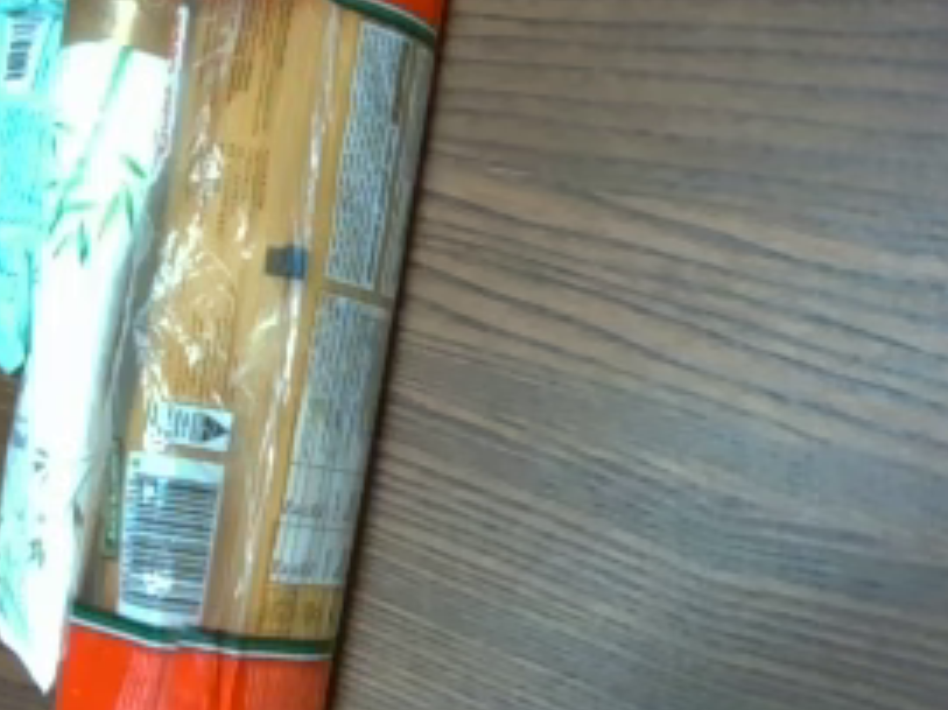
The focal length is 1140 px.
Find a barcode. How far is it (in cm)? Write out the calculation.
Location: (173, 487)
Edges: (153, 625), (177, 459)
Span in pixels = √((177 - 153)² + (625 - 459)²) = 168 px
Actual span ≈ 4.4 cm
Depth = focal length · actual span / span in pixels = 1140 · 4.4 / 168 = 29.9 cm
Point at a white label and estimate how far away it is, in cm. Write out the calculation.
Location: (351, 323)
Edges: (307, 583), (356, 301)
Span in pixels = √((356 - 307)² + (583 - 301)²) = 286 px
Actual span ≈ 8.1 cm
Depth = focal length · actual span / span in pixels = 1140 · 8.1 / 286 = 32.3 cm
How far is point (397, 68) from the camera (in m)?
0.33
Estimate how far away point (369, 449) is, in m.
0.34
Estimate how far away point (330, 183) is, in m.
0.32
